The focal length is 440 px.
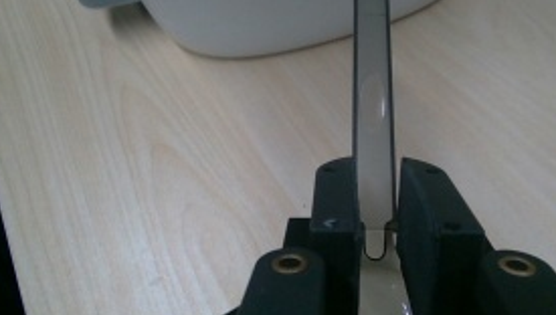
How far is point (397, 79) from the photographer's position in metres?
0.201

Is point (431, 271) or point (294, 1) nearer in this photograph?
point (431, 271)

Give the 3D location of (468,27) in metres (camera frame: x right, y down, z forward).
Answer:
(0.095, -0.065, 0.210)

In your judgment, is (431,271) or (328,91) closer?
(431,271)

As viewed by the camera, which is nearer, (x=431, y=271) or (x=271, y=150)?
(x=431, y=271)

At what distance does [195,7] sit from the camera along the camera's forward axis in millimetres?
197

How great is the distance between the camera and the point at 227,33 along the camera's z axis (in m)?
0.208

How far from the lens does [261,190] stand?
0.183 m

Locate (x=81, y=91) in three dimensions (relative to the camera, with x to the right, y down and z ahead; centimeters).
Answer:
(-9.6, -3.2, 23.0)

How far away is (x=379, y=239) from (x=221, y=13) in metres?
0.140

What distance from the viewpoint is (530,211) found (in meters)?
0.157

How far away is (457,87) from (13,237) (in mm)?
200

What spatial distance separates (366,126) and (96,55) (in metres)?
0.187

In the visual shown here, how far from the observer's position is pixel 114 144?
0.687 ft

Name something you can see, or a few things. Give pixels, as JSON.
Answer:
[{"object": "clear plastic spoon", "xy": [371, 101]}]

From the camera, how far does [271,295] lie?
0.065m

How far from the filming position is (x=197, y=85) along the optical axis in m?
0.220
